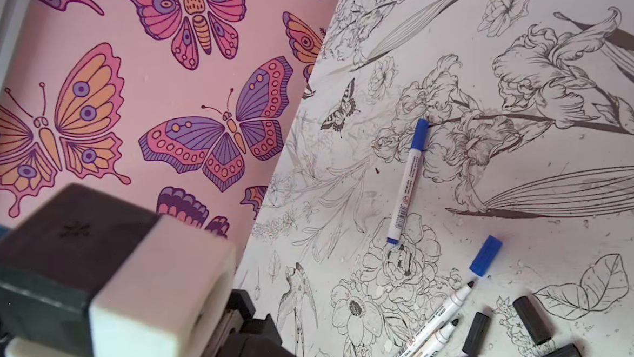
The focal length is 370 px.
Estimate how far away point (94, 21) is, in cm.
52.3
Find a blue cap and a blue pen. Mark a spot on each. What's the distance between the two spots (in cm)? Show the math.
Blue cap: at (493, 243), depth ≈ 32.1 cm
Blue pen: at (414, 162), depth ≈ 41.1 cm
Gap in the image plane ≈ 9.9 cm
Depth gap = 41.1 - 32.1 = 9.0 cm
Straight-line distance = sqrt(gap in the image plane^2 + depth gap^2) = sqrt(9.9^2 + 9.0^2) = 13.4 cm
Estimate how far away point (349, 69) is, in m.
0.57
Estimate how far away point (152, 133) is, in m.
0.61
